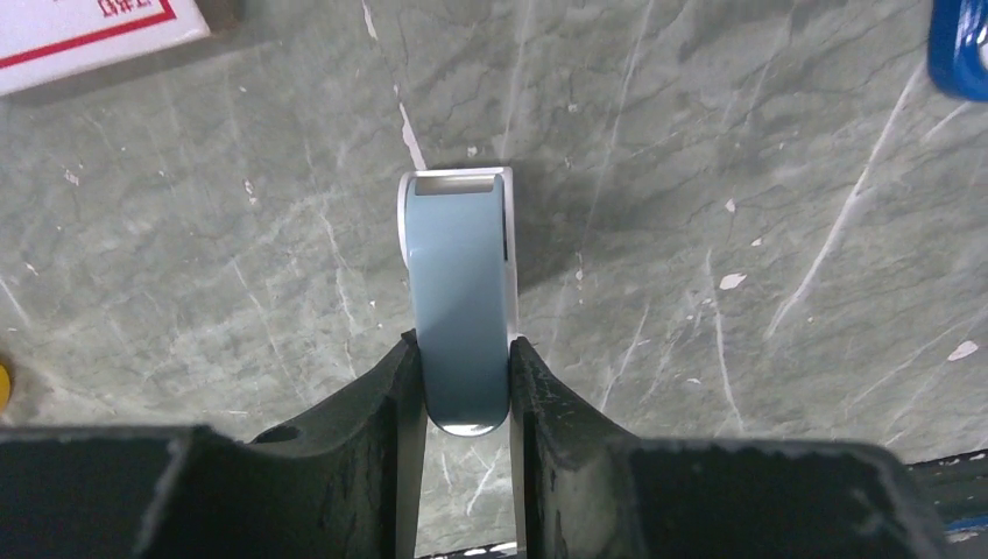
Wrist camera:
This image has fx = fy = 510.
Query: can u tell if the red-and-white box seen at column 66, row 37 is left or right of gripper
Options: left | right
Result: left
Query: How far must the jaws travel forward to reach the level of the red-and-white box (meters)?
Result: 0.023 m
